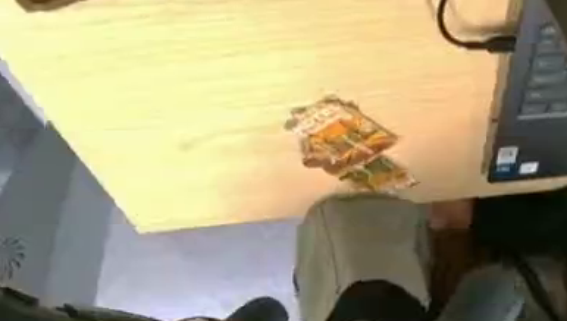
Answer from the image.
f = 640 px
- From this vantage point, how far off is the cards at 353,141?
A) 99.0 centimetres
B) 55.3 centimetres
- B
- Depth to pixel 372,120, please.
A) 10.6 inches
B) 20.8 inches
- B
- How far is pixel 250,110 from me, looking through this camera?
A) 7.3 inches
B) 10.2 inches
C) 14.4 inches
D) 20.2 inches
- D
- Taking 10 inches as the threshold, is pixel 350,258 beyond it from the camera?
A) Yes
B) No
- A
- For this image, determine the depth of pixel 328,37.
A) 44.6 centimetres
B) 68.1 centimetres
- A
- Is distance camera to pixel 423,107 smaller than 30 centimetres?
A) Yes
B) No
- B
